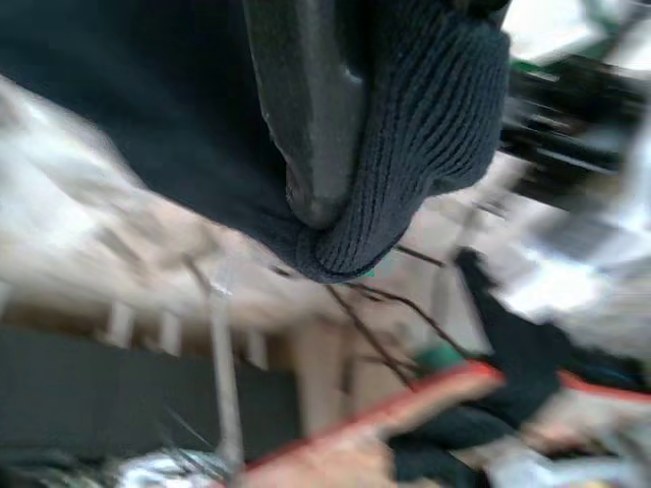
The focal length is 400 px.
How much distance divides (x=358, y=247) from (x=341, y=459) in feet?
3.072

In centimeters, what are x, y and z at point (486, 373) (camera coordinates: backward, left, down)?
(-64.2, -25.3, 19.3)

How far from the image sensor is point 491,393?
2.242ft

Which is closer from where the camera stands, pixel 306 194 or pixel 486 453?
pixel 306 194

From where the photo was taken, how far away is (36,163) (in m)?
0.974

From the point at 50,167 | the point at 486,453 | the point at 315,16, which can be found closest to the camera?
the point at 315,16

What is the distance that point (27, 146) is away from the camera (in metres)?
0.940

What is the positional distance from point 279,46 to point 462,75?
3.0 centimetres

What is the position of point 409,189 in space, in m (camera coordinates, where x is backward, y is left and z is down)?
(-0.068, -0.014, -0.010)

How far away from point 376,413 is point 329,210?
774mm

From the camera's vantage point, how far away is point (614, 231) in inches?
7.13

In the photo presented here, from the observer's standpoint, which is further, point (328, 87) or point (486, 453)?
point (486, 453)

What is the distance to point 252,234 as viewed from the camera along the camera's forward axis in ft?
0.364

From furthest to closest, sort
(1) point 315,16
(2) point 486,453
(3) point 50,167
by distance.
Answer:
(3) point 50,167
(2) point 486,453
(1) point 315,16

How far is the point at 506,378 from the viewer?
25.64 inches

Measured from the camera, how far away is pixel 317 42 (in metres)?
0.063

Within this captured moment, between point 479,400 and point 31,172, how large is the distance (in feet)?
3.673

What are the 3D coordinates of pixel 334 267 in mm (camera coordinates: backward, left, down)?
(-89, -2, 4)

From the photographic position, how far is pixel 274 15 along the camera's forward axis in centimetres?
6.4

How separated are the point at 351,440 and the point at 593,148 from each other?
2.452ft

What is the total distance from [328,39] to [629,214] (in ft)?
0.571

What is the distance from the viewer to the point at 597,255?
7.44 inches
